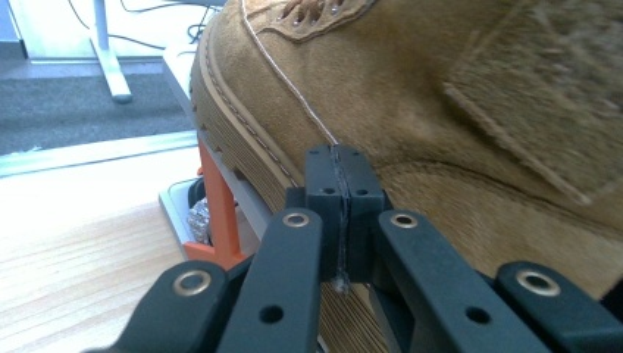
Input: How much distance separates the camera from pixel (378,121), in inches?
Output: 4.5 inches
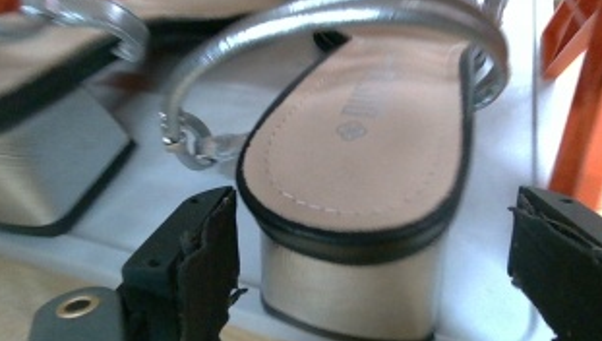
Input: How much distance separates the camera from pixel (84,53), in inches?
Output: 5.3 inches
